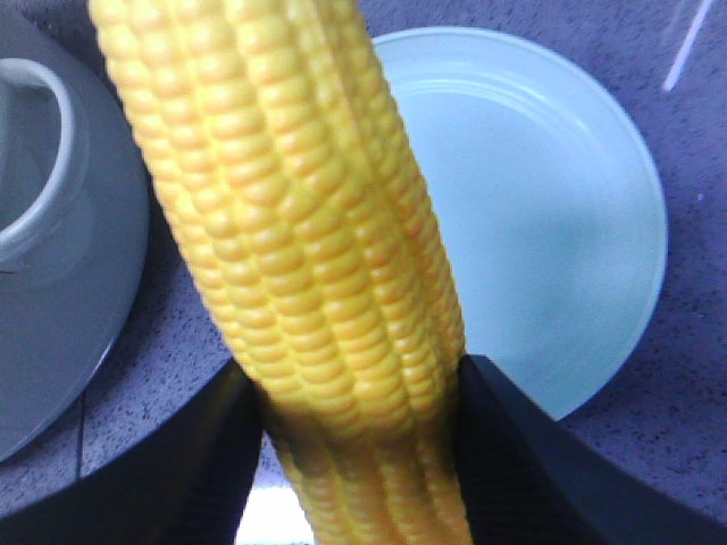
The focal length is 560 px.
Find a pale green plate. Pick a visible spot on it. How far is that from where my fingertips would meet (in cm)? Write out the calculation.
Where the fingertips would meet: pixel (365, 394), depth ≈ 12.0 cm
Pale green plate: pixel (546, 226), depth ≈ 25.7 cm
Ahead = object depth − fingertip depth = 25.7 − 12.0 = 13.7 cm
Right of the fingertips ≈ 8.3 cm
Down from the fingertips ≈ -4.3 cm
Total distance = √(ahead² + right² + down²) = √(13.7² + 8.3² + (-4.3)²) = 16.6 cm
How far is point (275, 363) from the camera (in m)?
0.097
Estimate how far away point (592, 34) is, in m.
0.283
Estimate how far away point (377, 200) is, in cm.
8.9
